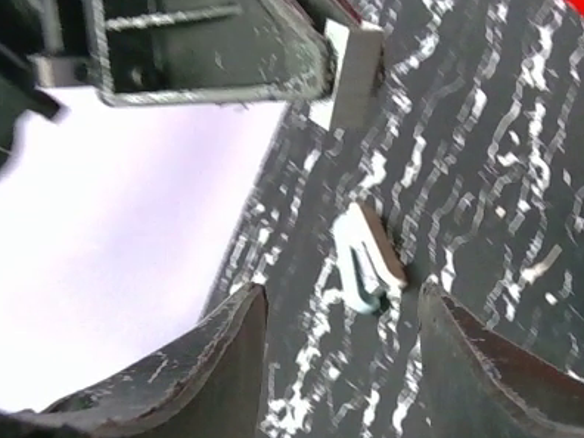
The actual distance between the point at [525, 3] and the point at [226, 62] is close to 0.465 m.
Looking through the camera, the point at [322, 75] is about 0.135 m away.
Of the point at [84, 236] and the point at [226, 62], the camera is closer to the point at [226, 62].
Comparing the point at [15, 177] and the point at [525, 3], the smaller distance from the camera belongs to the point at [525, 3].
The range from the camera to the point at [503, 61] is 0.520 m.
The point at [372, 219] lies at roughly 0.555 m from the camera.
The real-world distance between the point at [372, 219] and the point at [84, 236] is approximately 0.379 m.
